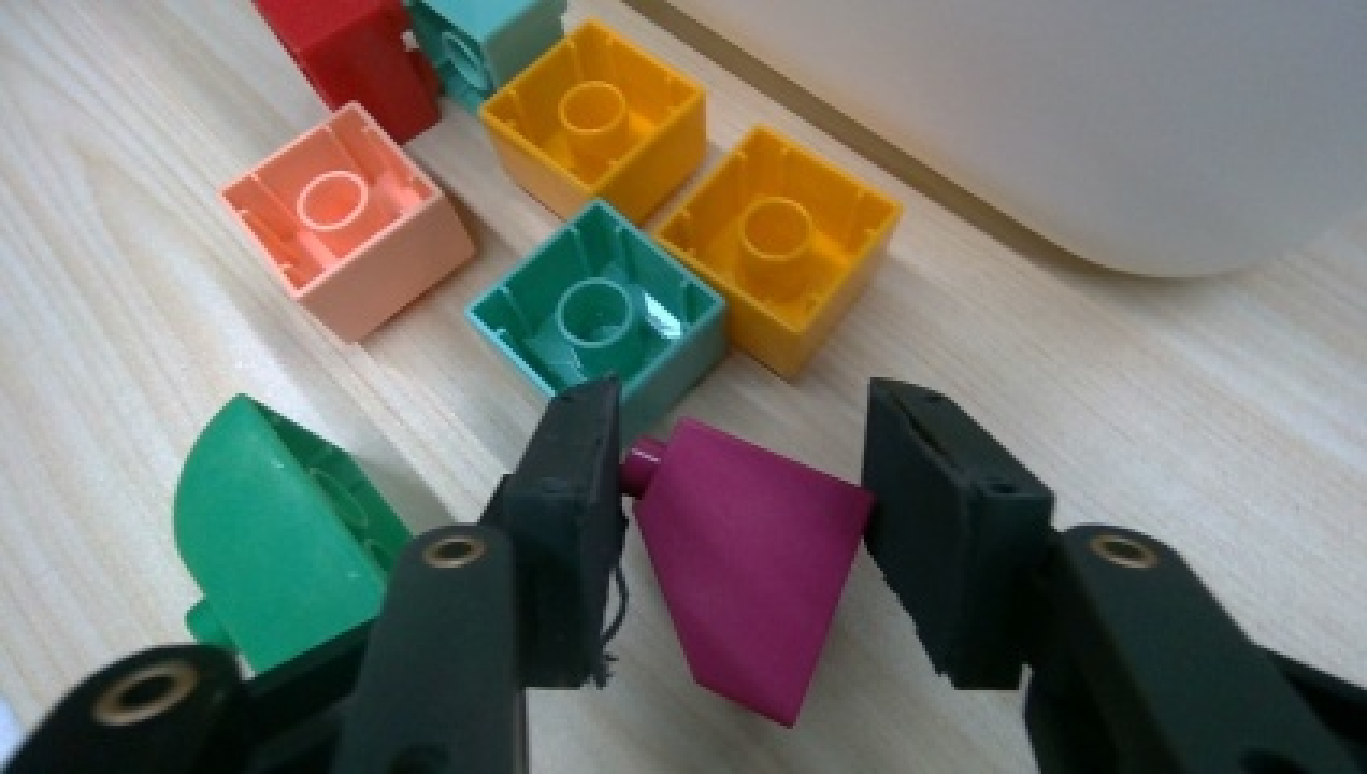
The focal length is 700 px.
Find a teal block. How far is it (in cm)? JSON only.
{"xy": [601, 311], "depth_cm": 12.6}
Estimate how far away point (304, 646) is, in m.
0.09
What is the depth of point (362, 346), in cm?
14.2
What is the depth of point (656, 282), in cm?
12.7
